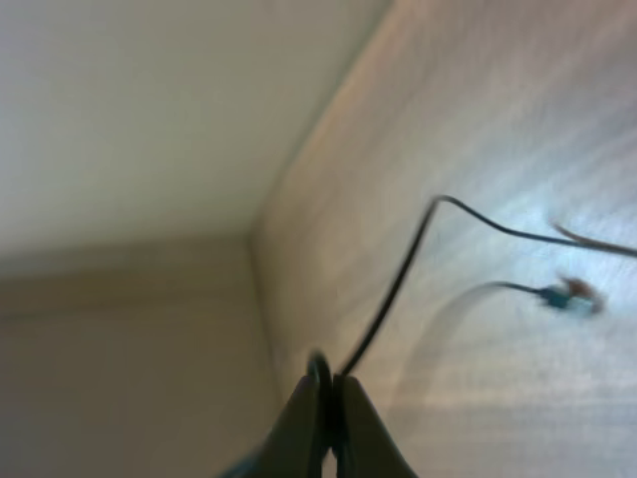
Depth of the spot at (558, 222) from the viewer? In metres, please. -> 0.288 metres
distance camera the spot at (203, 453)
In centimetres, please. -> 77.0 centimetres
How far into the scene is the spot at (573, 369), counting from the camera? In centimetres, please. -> 29.0 centimetres
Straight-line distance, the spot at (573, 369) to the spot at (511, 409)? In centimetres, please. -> 7.3 centimetres
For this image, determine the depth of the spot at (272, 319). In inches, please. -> 33.2 inches
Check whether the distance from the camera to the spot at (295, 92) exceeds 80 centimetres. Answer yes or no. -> no
